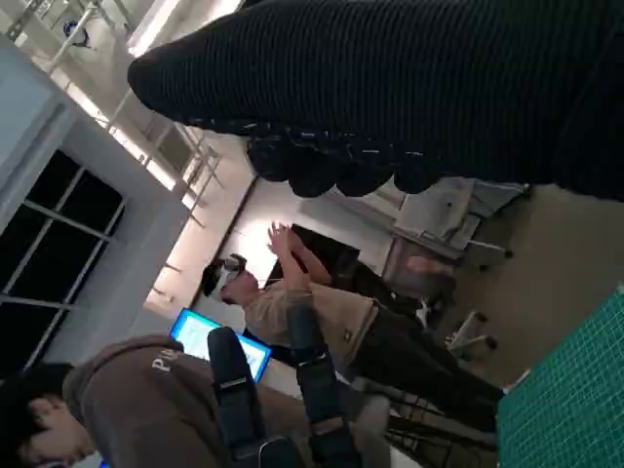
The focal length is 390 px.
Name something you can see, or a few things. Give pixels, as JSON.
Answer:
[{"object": "glove", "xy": [409, 88]}, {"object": "mat", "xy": [575, 410]}]

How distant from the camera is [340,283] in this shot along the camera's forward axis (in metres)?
2.656
